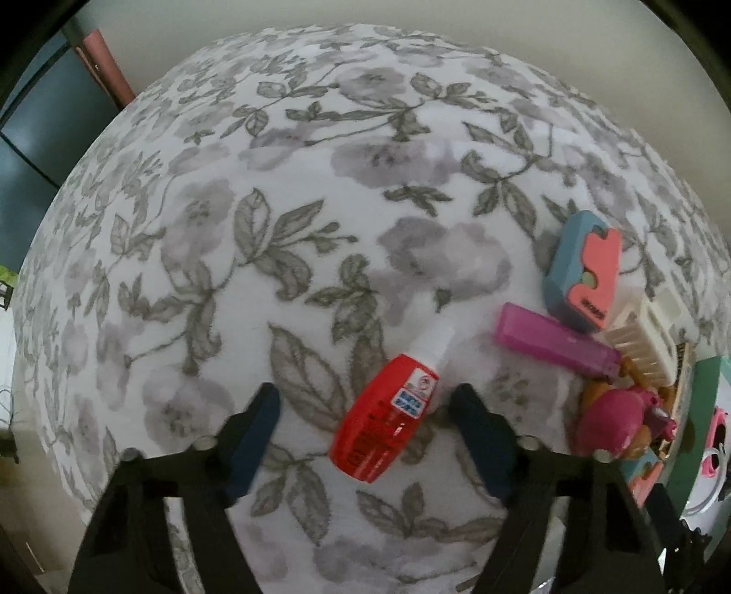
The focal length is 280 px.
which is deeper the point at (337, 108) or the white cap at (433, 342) the point at (337, 108)
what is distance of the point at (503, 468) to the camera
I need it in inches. roughly 2.6 in
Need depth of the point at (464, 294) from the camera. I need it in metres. roughly 0.130 m
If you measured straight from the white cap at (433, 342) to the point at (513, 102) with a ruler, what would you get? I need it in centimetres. roughly 23.3 cm
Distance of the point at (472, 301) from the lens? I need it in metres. roughly 0.129 m
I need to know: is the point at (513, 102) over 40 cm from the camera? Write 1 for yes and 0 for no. 0
